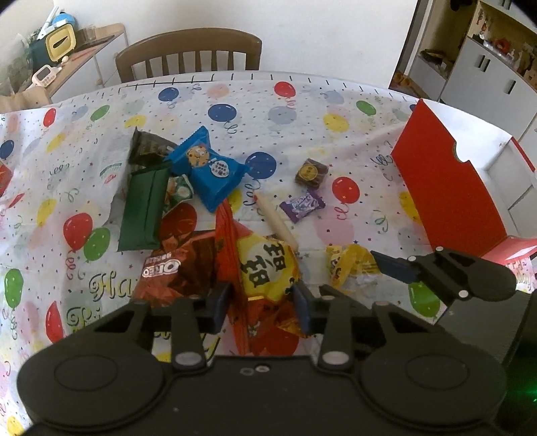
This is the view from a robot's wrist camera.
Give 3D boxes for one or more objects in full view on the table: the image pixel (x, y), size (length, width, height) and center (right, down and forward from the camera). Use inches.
- yellow candy wrapper: [355, 261], [1.7, 1.6, 1.7], [2.9, 1.7, 8.4] in
- brown Oreo packet: [312, 173], [1.1, 1.1, 1.0], [1.9, -1.8, 10.9] in

